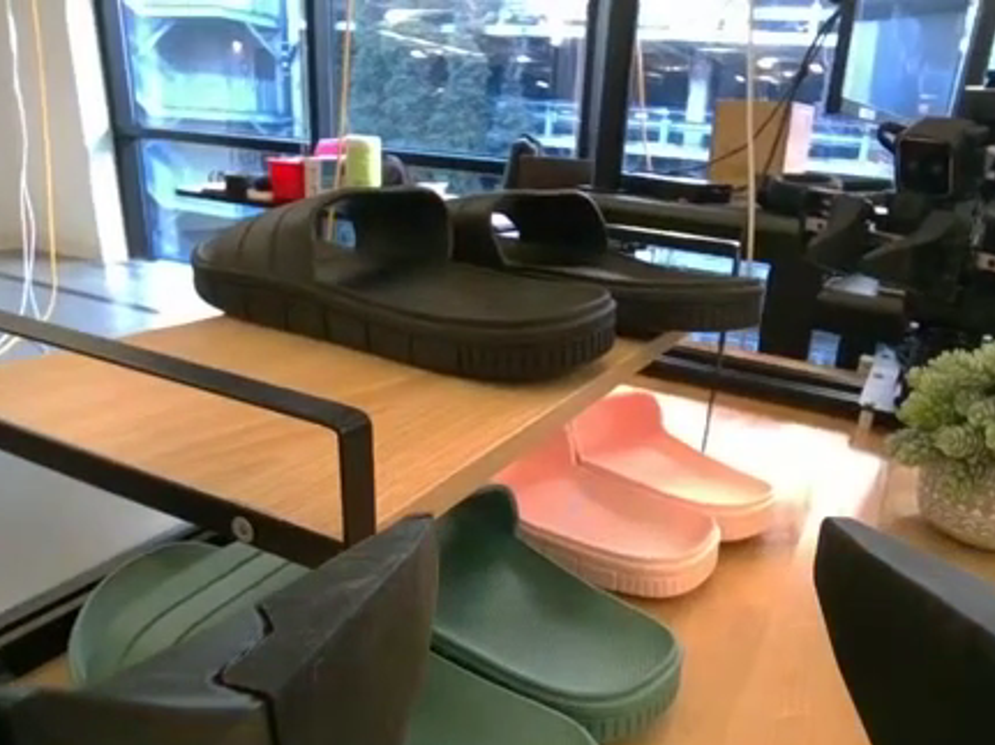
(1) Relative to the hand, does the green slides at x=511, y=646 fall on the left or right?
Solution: left
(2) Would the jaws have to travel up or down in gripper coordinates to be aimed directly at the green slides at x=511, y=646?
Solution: down
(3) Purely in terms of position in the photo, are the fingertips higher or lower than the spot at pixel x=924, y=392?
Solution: lower
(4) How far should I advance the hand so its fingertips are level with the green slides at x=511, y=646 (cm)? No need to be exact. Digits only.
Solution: 19
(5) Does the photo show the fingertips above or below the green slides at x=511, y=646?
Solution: above
